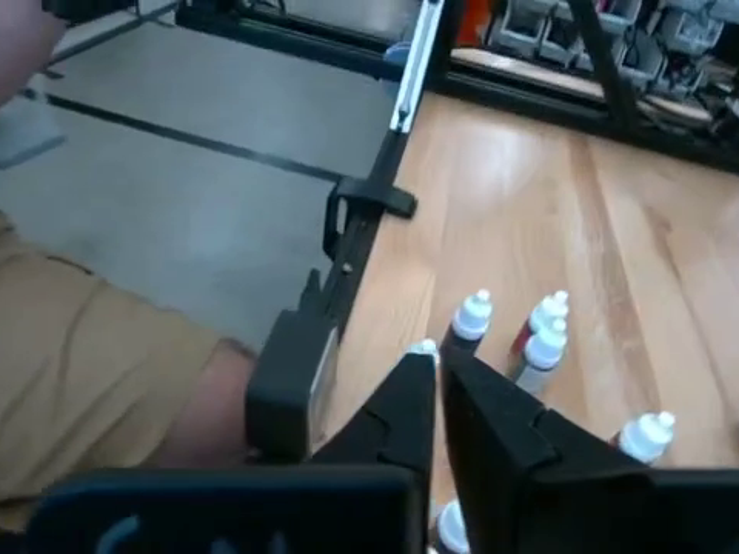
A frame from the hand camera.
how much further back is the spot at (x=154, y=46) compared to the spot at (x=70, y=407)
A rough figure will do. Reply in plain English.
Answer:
By about 2.07 metres.
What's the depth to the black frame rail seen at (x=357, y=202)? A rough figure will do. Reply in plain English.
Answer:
0.37 metres.
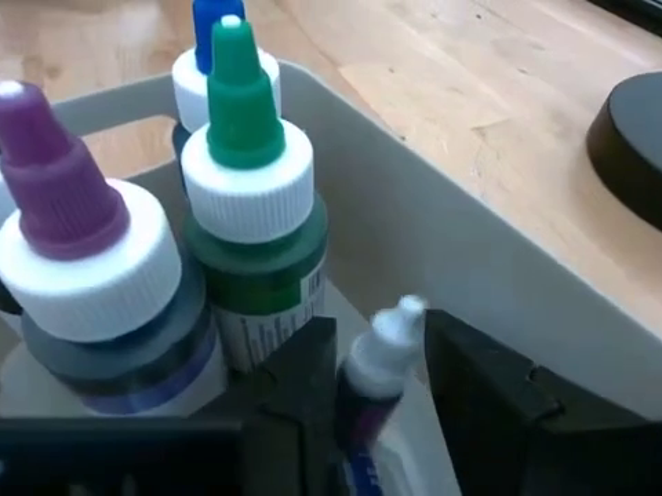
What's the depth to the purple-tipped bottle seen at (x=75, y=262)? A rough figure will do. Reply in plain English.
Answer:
0.08 metres.
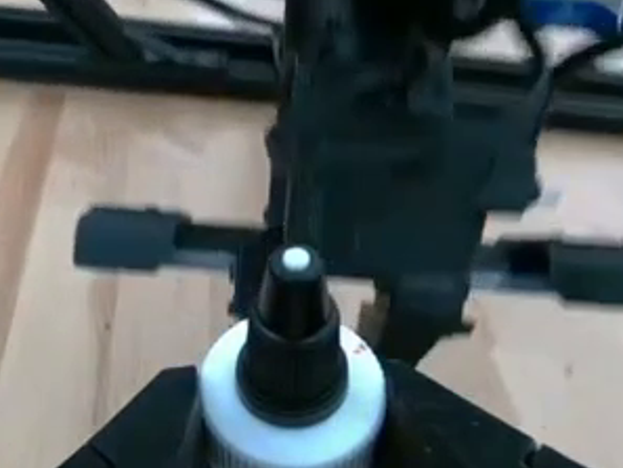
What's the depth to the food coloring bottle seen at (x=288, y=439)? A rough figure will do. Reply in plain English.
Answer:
0.09 metres.
